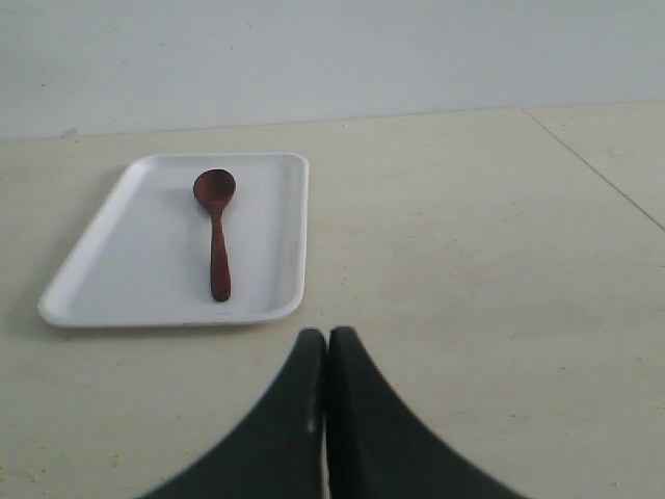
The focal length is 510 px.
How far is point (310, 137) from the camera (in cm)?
64.5
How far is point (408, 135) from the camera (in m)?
0.646
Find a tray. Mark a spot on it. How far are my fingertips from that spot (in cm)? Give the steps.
Where the fingertips would meet: pixel (327, 363), depth ~ 12.0 cm
Tray: pixel (137, 269), depth ~ 42.8 cm
Forward = object depth - fingertip depth = 42.8 - 12.0 = 30.8 cm
Right of the fingertips ~ -15.9 cm
Down from the fingertips ~ 0.3 cm
Total distance = sqrt(forward**2 + right**2 + down**2) = sqrt(30.8**2 + (-15.9)**2 + 0.3**2) = 34.7 cm
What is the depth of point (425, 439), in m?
0.074
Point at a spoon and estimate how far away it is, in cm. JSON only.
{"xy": [215, 184], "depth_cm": 51.5}
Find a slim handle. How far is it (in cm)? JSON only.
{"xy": [220, 276], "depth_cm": 40.8}
